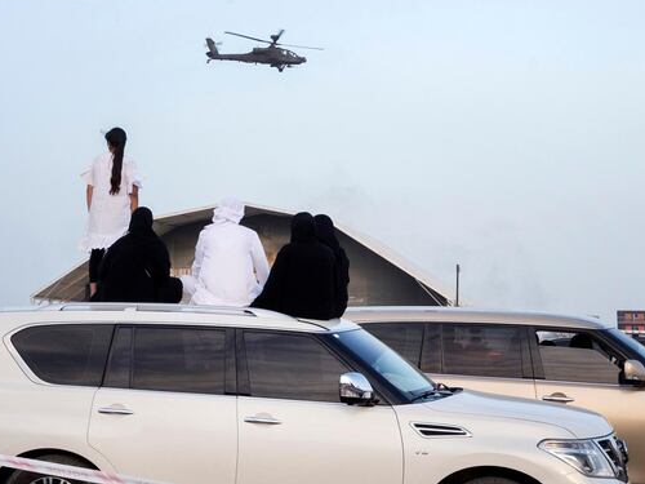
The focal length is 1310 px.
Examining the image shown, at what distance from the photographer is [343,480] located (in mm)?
8445

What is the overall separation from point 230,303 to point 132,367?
2.73 meters

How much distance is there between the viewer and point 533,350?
38.5 ft

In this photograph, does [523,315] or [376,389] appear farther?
[523,315]

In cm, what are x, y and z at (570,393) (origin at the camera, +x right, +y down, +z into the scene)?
(216, 132, 1158)

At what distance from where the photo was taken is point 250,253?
38.8 feet

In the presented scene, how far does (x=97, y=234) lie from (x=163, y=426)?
4.06 meters

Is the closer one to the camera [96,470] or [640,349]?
[96,470]

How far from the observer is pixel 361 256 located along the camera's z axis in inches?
2241

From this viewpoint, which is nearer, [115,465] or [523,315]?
[115,465]

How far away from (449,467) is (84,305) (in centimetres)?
294

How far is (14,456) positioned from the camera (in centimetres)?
882

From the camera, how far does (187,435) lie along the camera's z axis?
8.67 meters

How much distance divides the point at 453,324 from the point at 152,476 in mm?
4003

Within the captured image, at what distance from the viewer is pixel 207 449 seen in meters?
8.62

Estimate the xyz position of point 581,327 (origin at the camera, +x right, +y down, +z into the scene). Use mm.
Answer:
(2289, 755, 11773)

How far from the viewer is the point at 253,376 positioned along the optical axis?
8.85 meters

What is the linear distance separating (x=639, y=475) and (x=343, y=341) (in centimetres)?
382

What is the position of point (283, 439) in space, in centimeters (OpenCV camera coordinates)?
(-26, 129, 855)

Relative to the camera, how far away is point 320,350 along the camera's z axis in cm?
883

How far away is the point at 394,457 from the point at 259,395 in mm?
1004
